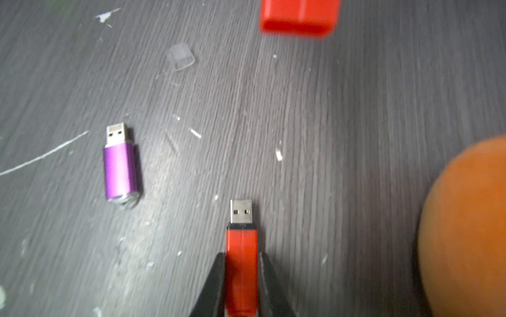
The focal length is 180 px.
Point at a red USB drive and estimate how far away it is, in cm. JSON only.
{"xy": [241, 288], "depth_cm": 8.7}
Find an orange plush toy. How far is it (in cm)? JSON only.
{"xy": [454, 241], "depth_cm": 6.2}
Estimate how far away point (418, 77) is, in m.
0.13
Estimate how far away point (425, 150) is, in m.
0.11
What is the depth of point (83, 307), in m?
0.10
